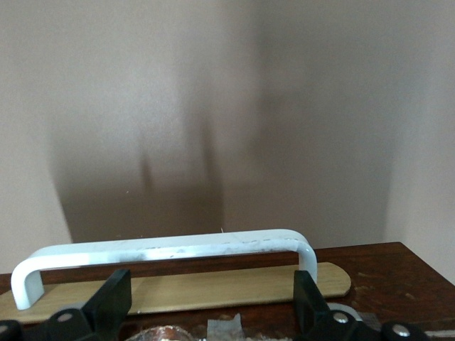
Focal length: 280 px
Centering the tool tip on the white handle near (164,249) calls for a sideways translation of 24 millimetres to the left.
